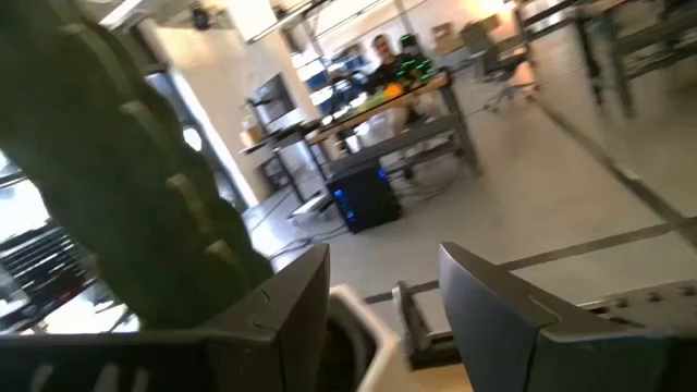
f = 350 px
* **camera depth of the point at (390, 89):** 3.5m
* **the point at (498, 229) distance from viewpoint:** 2.2m
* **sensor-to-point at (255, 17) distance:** 4.5m
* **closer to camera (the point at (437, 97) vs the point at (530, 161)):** The point at (530, 161)
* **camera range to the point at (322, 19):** 4.3m
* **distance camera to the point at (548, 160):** 2.7m
